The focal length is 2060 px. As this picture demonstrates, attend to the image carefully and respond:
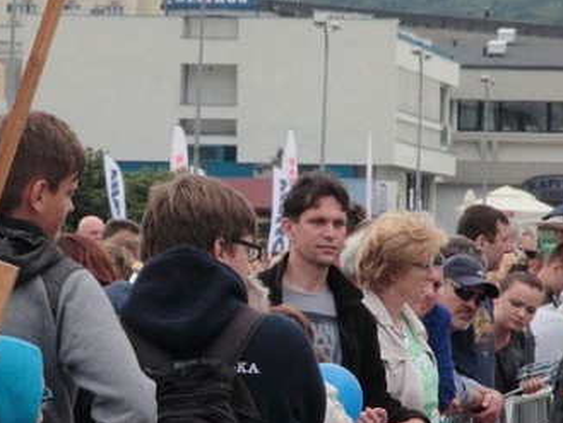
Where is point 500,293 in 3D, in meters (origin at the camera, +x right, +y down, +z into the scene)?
(1.05, 0.40, 9.97)

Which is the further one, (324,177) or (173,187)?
(324,177)

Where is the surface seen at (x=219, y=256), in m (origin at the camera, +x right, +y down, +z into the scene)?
(-0.16, 0.12, 5.45)

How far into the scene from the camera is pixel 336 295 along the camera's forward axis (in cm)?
708

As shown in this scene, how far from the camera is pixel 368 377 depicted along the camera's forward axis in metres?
7.03

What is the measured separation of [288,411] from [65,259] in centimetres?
69

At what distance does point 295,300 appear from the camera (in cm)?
705

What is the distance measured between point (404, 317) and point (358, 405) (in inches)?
51.0

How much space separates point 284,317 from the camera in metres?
5.33

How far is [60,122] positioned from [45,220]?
27cm

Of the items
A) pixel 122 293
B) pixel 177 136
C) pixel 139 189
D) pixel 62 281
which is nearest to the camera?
pixel 62 281

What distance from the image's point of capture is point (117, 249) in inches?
415

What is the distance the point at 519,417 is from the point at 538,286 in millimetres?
823

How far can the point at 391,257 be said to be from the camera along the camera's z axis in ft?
24.5

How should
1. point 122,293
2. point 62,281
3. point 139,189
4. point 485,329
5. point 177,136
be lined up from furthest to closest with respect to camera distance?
point 139,189 > point 177,136 > point 485,329 > point 122,293 > point 62,281

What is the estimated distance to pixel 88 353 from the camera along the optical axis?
188 inches

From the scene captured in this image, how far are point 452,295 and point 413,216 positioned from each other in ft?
4.60

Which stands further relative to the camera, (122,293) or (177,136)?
(177,136)

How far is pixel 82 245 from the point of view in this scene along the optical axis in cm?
709

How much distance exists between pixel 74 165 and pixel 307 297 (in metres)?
2.13

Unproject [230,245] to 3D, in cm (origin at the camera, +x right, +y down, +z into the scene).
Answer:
(-14, 9, 546)

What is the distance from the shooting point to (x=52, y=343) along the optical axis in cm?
485

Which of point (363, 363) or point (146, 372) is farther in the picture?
point (363, 363)
